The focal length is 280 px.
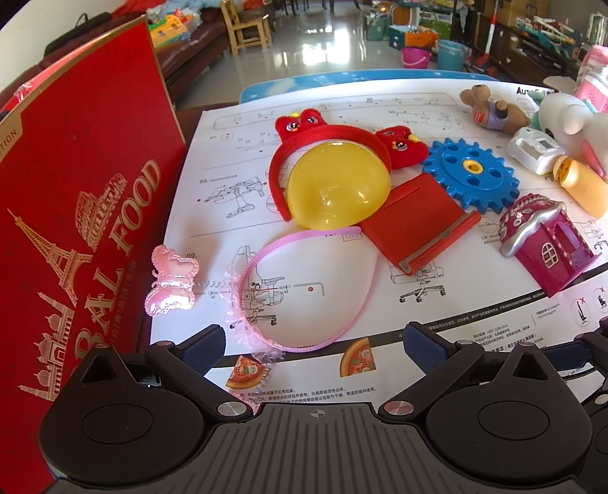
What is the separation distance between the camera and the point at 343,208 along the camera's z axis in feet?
0.824

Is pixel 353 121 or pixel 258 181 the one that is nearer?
pixel 258 181

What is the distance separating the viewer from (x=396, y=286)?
0.810ft

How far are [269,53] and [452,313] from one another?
2.672 metres

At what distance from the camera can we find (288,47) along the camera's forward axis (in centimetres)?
212.9

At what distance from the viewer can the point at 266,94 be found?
19.07 inches

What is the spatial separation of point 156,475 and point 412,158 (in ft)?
1.077

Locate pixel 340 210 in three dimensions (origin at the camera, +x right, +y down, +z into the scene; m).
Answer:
(0.021, -0.042, 0.252)

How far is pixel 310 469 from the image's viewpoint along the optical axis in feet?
0.140

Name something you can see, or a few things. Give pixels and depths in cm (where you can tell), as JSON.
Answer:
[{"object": "brown plush dog", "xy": [490, 108], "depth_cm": 31.7}, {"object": "pink toy house", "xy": [547, 243]}, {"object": "yellow bottle", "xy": [581, 182]}, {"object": "red plush headband", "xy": [322, 135], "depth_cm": 33.4}, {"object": "pink butterfly clip", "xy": [173, 281], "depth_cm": 23.0}, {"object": "blue gear", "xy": [470, 172], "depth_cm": 27.3}]

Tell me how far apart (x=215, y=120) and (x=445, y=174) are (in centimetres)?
39.1

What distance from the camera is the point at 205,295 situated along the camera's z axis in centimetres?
26.0

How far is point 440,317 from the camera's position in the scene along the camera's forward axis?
0.740ft

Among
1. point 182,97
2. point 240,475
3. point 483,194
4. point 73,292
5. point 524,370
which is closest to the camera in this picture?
point 240,475

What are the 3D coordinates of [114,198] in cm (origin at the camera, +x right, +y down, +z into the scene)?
(-21.2, -6.3, 23.7)

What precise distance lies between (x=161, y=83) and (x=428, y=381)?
0.414m

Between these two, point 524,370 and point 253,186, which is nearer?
point 524,370

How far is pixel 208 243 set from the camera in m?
0.294
